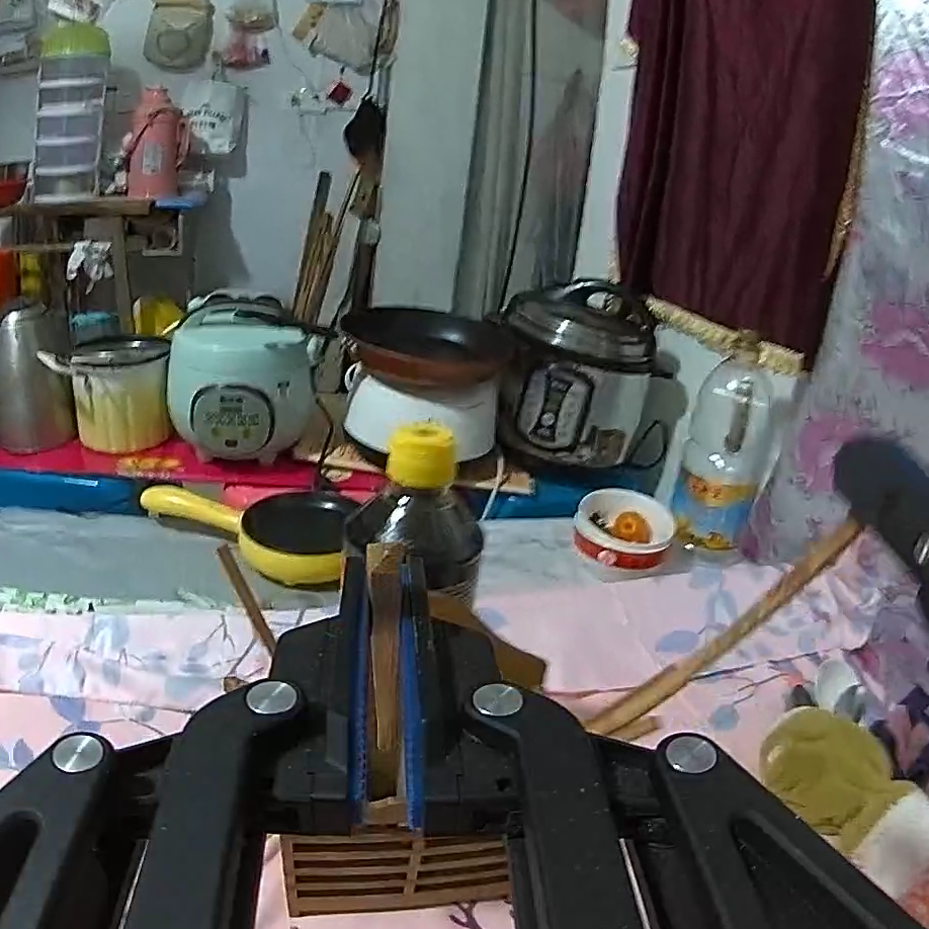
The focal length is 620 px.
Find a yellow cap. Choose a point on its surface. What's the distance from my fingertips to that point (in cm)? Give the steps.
Where the fingertips would meet: pixel (383, 583), depth ≈ 13.1 cm
Yellow cap: pixel (423, 446), depth ≈ 30.2 cm
Ahead = object depth - fingertip depth = 30.2 - 13.1 = 17.1 cm
Right of the fingertips ≈ 1.9 cm
Down from the fingertips ≈ -2.2 cm
Distance = √(ahead² + right² + down²) = √(17.1² + 1.9² + (-2.2)²) = 17.3 cm
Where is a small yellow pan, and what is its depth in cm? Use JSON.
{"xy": [288, 533], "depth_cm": 65.2}
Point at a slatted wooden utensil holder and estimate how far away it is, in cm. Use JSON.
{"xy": [384, 866], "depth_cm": 26.9}
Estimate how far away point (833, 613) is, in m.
0.561
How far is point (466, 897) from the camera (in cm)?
28.8
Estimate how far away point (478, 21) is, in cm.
183.8
